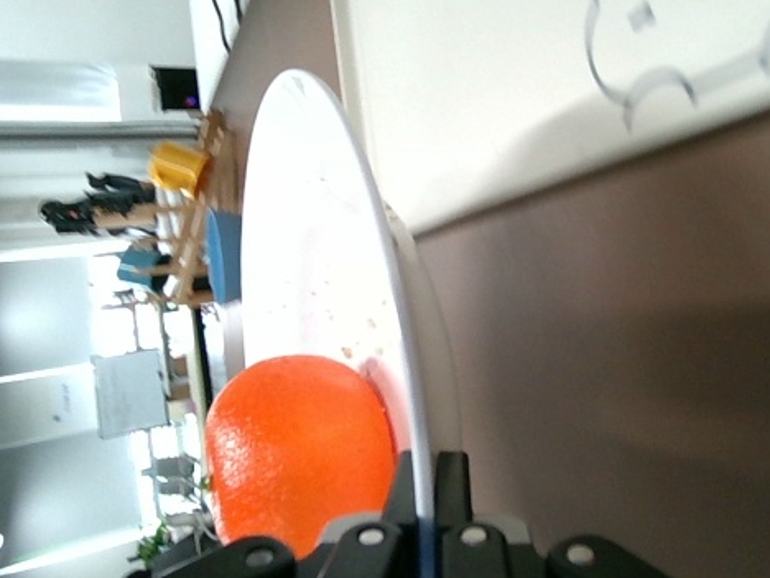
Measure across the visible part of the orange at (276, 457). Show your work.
Actual size ≈ 5.6 cm
Edge pixels: (209, 463), (393, 449)
Apparent size = sqrt((393 - 209)^2 + (463 - 449)^2) = 185 px
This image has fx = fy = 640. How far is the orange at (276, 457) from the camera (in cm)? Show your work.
Distance from the camera = focal length * actual size / apparent size = 640 * 5.6 / 185 = 19.4 cm
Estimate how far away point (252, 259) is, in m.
0.292
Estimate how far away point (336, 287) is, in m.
0.256
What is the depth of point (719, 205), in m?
0.196
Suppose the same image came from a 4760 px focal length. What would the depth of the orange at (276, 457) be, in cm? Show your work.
Distance from the camera = focal length * actual size / apparent size = 4760 * 5.6 / 185 = 144.1 cm
